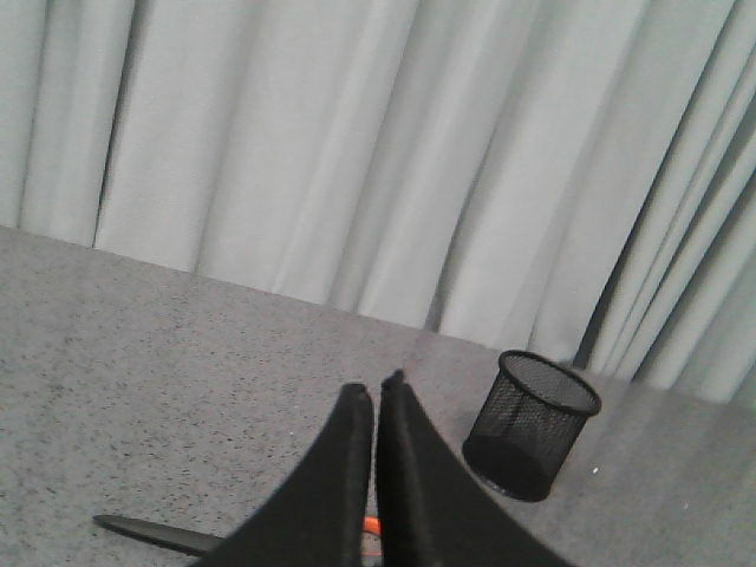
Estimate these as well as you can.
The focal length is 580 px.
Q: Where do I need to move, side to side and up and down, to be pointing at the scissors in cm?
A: Go 12.2 centimetres to the left and 18.8 centimetres down.
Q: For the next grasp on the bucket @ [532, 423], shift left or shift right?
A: Easy: right.
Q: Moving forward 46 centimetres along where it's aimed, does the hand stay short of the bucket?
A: no
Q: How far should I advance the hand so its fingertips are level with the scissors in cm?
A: Around 15.8 centimetres forward.
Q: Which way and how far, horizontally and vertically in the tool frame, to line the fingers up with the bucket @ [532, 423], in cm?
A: In the end effector's frame, pointing the fingers straight at the bucket @ [532, 423] calls for a shift of 12.7 centimetres to the right and 21.5 centimetres down.
